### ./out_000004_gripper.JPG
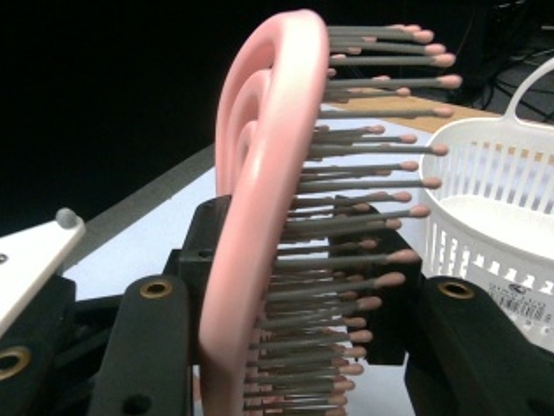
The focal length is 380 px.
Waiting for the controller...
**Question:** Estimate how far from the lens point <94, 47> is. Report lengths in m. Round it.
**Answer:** 1.16

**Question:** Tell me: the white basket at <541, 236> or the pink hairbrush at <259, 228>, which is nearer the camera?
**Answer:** pink hairbrush

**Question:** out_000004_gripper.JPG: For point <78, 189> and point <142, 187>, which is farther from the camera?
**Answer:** point <142, 187>

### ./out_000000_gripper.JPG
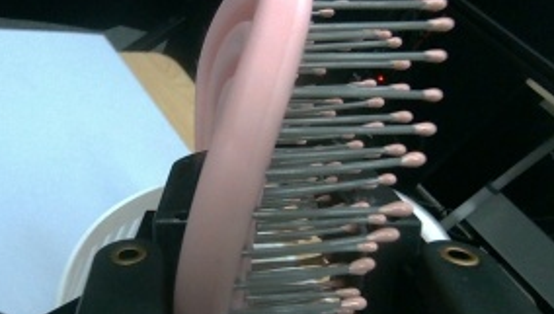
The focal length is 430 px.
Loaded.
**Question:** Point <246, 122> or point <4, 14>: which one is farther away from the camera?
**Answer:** point <4, 14>

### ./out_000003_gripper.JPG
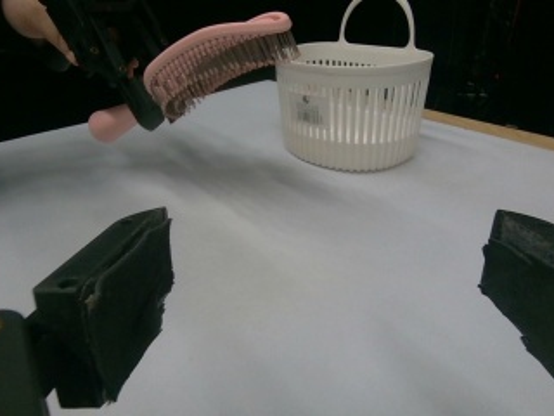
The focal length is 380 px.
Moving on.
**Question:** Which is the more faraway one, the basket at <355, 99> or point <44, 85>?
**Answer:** point <44, 85>

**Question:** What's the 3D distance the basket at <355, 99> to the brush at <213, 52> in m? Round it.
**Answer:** 0.14

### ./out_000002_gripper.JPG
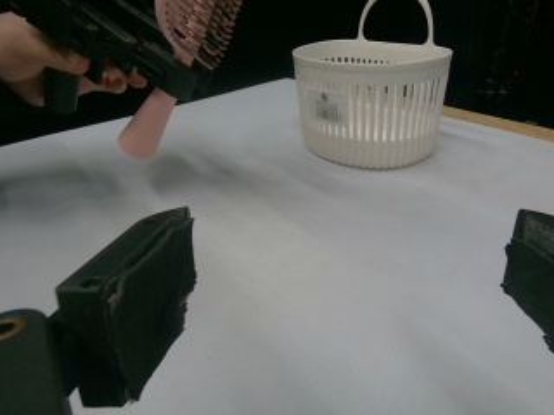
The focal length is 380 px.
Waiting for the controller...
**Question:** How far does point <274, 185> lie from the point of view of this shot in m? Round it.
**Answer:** 0.36

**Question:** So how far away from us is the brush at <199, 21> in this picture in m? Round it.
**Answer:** 0.24

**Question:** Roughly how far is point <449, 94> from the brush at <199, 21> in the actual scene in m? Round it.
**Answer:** 1.54

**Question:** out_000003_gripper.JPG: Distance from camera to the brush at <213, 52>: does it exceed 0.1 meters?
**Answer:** yes

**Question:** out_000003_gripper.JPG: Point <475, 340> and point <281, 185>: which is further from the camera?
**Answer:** point <281, 185>

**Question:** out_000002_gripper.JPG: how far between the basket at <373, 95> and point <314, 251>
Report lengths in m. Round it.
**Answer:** 0.15

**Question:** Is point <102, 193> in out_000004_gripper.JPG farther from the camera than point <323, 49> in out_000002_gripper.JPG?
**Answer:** yes

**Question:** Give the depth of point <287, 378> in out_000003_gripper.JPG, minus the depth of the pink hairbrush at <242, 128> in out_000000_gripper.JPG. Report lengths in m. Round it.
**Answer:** 0.13

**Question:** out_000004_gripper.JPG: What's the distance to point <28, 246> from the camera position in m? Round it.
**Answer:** 0.13

